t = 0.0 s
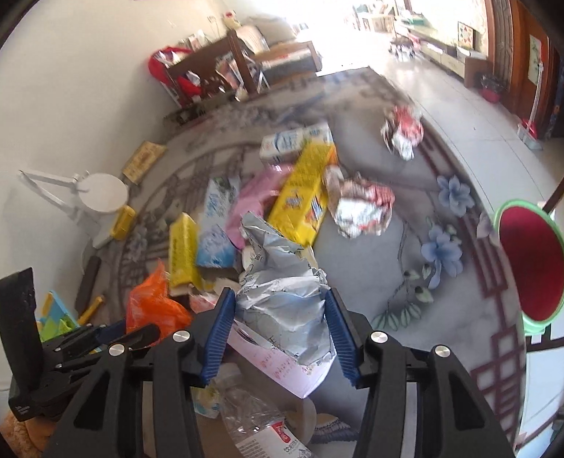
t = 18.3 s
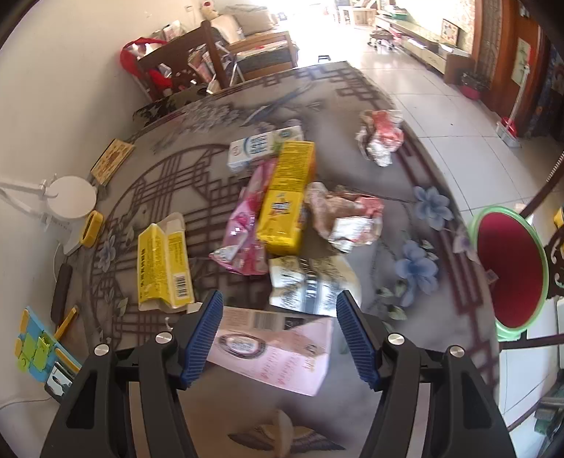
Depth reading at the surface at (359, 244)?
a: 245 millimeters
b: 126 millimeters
a
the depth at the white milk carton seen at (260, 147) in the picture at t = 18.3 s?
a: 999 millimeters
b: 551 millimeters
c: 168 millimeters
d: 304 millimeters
d
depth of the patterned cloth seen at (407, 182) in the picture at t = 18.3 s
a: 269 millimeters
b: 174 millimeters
a
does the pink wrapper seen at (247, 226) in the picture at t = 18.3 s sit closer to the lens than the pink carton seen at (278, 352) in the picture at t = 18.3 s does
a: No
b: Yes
a
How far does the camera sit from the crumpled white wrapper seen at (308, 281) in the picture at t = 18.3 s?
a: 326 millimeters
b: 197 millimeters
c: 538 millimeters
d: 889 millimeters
b
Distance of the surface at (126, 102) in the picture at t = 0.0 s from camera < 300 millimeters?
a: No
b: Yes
a
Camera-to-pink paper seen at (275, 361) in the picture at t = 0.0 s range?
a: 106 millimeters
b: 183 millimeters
b
